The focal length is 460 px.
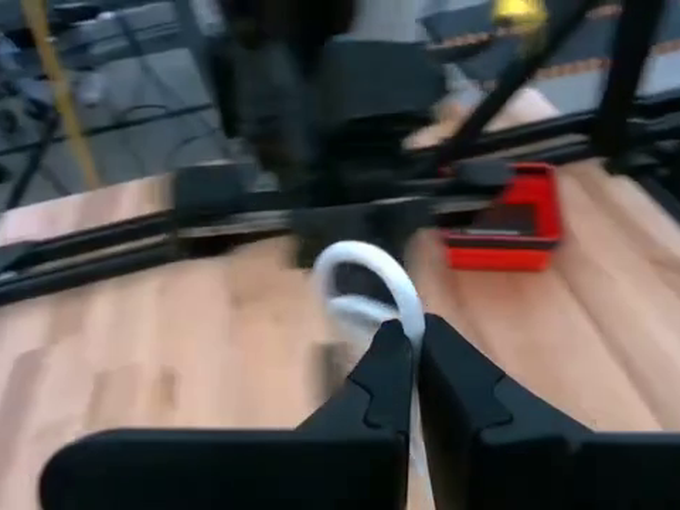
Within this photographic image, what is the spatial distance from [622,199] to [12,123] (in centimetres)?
296.8

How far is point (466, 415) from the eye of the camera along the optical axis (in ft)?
0.205

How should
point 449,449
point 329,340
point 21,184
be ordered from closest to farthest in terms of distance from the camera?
point 449,449
point 329,340
point 21,184

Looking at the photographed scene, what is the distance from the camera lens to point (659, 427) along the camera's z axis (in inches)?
12.32

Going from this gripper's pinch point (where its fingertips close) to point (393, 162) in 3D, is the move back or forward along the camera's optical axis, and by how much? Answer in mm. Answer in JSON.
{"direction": "forward", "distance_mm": 124}

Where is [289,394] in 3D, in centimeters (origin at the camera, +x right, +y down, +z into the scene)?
(-4.1, 11.7, 38.6)

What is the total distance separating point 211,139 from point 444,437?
2167mm

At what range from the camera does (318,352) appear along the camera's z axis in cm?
41.0

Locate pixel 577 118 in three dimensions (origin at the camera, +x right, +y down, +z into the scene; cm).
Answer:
(29.4, -16.9, 54.7)

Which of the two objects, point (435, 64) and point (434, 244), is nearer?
point (435, 64)

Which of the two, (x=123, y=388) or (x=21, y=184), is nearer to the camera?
(x=123, y=388)

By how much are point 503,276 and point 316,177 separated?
0.891 ft

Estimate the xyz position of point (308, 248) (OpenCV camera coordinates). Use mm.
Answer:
(-15, -3, 229)

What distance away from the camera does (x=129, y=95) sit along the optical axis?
7.914 ft

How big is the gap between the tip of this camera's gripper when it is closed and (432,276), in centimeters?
34.5

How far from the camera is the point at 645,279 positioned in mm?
398

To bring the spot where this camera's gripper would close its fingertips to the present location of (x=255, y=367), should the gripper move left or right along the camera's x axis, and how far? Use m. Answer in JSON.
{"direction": "left", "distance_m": 0.092}

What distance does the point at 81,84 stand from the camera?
7.946 ft

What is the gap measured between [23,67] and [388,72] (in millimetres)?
2500

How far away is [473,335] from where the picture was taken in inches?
15.50

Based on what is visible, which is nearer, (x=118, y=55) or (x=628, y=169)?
(x=628, y=169)

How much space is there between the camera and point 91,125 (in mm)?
2341

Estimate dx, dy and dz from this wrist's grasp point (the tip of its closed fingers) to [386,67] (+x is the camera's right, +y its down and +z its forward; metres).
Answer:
(0.001, -0.099, 0.084)

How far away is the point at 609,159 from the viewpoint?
0.508 metres

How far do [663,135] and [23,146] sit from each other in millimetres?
2757

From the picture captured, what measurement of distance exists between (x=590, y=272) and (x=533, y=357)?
4.39 inches

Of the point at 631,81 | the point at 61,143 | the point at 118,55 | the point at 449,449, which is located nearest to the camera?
the point at 449,449
